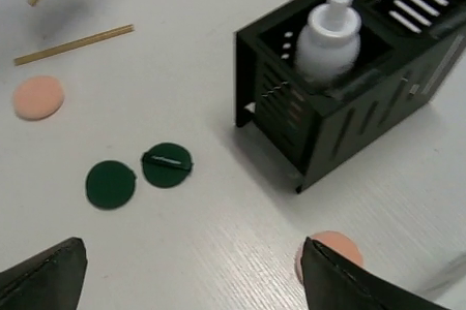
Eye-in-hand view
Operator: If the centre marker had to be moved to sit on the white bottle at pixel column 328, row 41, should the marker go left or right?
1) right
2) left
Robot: 1)
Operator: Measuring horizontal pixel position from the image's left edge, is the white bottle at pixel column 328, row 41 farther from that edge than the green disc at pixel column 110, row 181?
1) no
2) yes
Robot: 2)
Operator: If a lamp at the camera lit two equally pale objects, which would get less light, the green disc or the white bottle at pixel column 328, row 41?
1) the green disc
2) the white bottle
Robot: 1)
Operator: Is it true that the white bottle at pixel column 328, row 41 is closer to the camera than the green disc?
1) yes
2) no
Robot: 1)
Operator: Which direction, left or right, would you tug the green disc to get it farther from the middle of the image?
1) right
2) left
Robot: 2)
